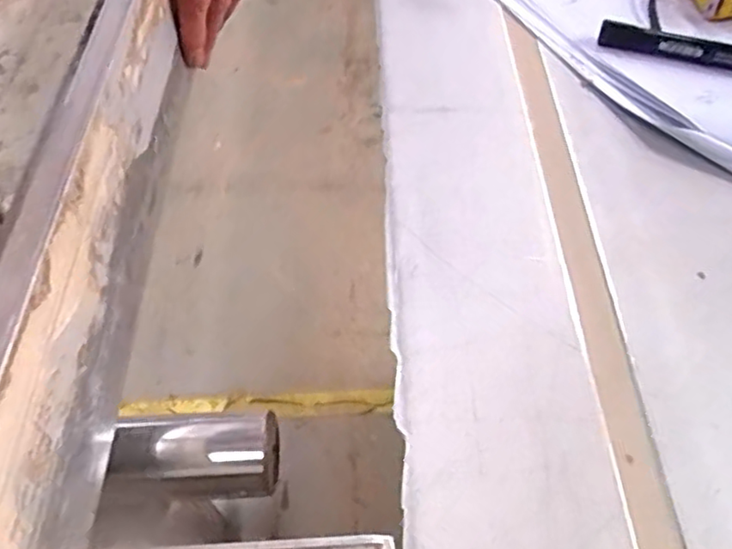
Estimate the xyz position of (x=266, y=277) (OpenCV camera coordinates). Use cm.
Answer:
(-22.0, 0.6, 143.4)

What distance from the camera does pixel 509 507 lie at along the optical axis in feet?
0.87

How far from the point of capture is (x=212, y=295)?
142.3cm

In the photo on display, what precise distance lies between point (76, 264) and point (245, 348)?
1.14 metres

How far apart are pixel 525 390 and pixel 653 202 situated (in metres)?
0.15

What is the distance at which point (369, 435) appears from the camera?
1158mm

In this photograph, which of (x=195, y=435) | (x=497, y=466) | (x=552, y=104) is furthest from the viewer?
(x=552, y=104)

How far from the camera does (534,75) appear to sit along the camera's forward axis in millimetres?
442

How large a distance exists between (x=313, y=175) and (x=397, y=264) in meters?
1.23

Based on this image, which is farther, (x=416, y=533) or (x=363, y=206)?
(x=363, y=206)

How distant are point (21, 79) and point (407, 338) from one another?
2.04m

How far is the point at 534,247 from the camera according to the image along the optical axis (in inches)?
13.63

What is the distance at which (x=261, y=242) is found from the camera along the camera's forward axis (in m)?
1.46

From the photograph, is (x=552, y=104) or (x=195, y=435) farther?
(x=552, y=104)

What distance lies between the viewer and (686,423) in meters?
0.28

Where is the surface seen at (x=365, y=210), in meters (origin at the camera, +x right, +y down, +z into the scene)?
(0.000, -0.149, 1.460)

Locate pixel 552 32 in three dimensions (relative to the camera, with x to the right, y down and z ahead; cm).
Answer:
(13.9, -18.1, 46.1)

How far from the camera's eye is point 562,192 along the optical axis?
37.1cm

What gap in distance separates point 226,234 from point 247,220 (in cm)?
5.7

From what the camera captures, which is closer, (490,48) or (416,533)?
(416,533)

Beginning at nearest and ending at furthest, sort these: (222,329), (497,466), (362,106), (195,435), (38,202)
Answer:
(38,202)
(497,466)
(195,435)
(222,329)
(362,106)

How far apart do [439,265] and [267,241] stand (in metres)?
1.16

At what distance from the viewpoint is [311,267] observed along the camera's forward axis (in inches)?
56.56
